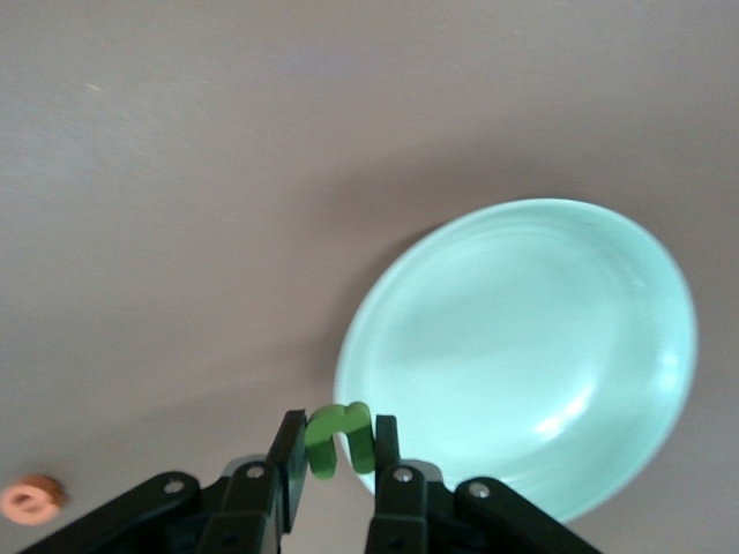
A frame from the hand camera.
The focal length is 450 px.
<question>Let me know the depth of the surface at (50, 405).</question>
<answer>0.233 m</answer>
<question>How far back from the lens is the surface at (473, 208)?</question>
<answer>0.232 m</answer>
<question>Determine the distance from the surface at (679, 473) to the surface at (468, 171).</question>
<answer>0.254 m</answer>
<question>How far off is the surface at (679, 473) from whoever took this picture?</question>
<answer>0.297 m</answer>
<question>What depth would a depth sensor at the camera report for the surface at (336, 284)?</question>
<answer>0.234 m</answer>
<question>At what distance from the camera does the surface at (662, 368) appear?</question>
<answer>0.253 m</answer>
